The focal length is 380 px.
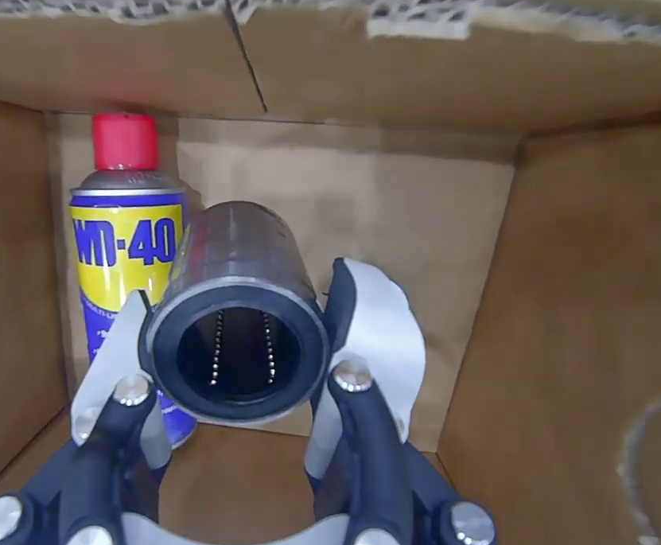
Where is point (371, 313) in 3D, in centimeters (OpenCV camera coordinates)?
(0.9, 1.0, 9.5)

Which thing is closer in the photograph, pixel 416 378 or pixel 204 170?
pixel 416 378

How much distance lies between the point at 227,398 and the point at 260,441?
17.5 centimetres

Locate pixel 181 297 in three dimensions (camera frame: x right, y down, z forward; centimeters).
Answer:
(-3.7, 0.6, 8.8)

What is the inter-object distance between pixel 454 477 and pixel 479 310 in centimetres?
11.1

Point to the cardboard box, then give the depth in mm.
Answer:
(589, 274), 179 mm

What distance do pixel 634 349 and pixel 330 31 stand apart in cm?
15.1

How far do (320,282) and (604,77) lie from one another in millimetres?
170

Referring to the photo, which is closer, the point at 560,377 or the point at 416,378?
the point at 416,378

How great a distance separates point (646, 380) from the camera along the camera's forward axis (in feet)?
0.472

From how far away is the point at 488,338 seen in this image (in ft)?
0.821

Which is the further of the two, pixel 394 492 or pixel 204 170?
pixel 204 170

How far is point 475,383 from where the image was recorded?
0.843ft

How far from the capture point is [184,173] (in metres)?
0.228

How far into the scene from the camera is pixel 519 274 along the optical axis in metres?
0.230

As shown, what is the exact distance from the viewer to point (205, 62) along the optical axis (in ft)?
0.397

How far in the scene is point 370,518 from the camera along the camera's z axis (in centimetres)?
6.1

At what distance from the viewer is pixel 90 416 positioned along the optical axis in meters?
0.074
